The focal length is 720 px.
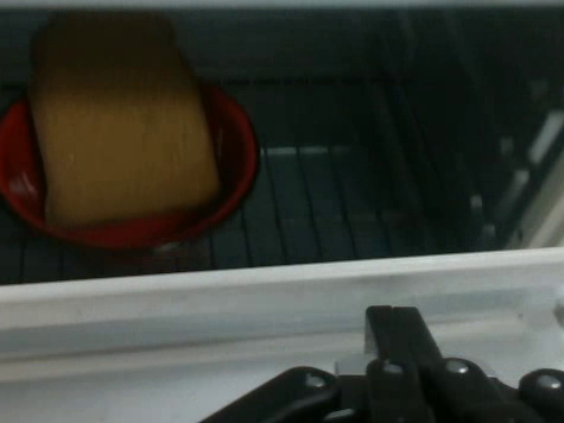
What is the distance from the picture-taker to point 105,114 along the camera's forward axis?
427 mm

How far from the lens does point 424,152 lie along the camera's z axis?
50.1cm

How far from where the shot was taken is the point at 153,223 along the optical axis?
1.475 feet

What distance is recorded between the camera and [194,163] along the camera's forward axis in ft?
1.447

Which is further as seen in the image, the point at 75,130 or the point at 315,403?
the point at 75,130

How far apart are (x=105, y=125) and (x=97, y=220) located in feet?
0.190

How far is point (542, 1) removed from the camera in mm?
287

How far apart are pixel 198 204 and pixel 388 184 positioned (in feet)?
0.467

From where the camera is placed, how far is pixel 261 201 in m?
0.494

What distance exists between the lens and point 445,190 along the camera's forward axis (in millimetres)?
482

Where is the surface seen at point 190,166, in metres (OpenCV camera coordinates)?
(-0.056, -0.027, 0.441)

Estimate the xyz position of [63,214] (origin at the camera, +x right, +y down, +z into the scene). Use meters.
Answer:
(-0.131, 0.002, 0.432)

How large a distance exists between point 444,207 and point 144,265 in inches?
7.90

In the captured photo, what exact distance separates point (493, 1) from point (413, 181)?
23.7cm

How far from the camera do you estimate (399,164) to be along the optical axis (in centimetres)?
51.9

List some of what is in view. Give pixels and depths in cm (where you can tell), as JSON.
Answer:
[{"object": "red bowl", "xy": [235, 165], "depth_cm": 45.2}, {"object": "sponge", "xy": [120, 124], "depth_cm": 42.9}, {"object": "wire rack", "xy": [324, 202]}]
